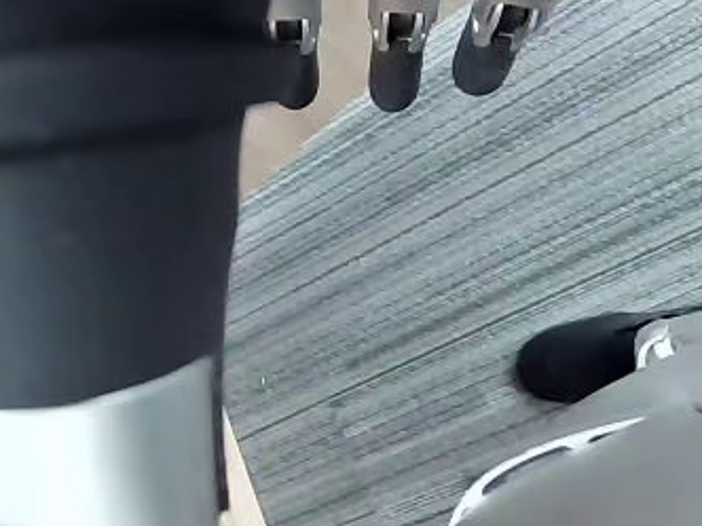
Any idea how far point (356, 478) is from point (400, 195) in inches? No need to be exact. Don't use digits. Answer: Eleven inches
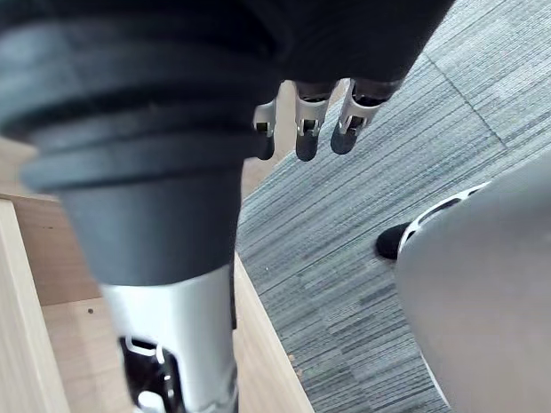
Any idea how far point (521, 14) is from point (219, 223) in inches? No need to be exact. Don't use digits. Answer: Thirty-one inches
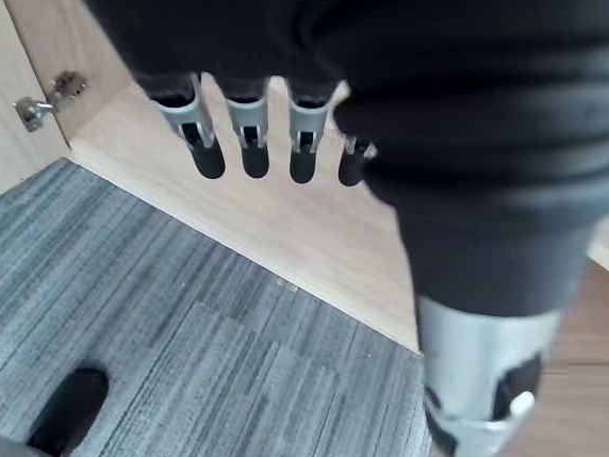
Any idea how far point (163, 170) is from point (295, 79) in inches? No need to be exact. Don't use digits. Answer: Twenty-two inches
